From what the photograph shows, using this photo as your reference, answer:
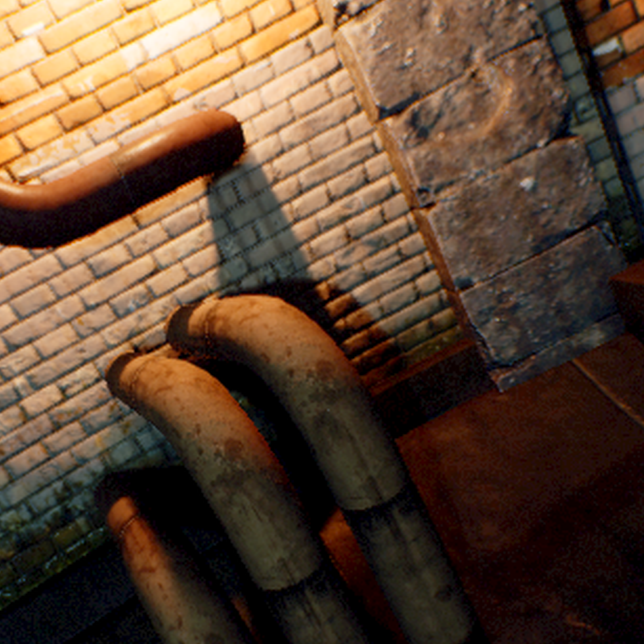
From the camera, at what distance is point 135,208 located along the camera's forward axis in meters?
2.41

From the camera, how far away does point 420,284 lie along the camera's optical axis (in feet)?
10.3

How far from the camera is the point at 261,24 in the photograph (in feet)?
9.36

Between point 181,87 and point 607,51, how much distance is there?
1.68 meters

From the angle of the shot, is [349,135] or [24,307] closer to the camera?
[24,307]

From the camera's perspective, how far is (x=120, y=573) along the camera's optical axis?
2.63 meters

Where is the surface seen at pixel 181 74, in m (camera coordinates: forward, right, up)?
(2.78, -0.58, 0.97)

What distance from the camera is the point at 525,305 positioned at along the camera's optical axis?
302cm

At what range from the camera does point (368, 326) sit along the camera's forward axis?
310 cm

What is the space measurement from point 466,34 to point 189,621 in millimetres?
2361

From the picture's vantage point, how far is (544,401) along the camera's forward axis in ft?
9.74

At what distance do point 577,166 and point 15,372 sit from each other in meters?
2.41

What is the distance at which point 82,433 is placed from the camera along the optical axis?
2676 millimetres

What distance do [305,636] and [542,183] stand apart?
6.75 ft

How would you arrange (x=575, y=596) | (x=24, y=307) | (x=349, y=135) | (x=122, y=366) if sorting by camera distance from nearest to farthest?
(x=575, y=596) < (x=122, y=366) < (x=24, y=307) < (x=349, y=135)

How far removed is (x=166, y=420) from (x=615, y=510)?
1.65m

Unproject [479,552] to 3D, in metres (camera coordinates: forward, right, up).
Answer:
(2.49, 0.56, -0.86)

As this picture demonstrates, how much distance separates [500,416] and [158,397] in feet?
5.49

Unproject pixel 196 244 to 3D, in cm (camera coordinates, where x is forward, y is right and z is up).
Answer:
(284, -54, 32)

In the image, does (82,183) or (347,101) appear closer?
(82,183)

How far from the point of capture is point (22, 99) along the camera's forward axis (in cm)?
258

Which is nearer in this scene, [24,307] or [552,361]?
[24,307]

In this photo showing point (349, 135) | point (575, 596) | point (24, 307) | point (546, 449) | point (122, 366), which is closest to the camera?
point (575, 596)
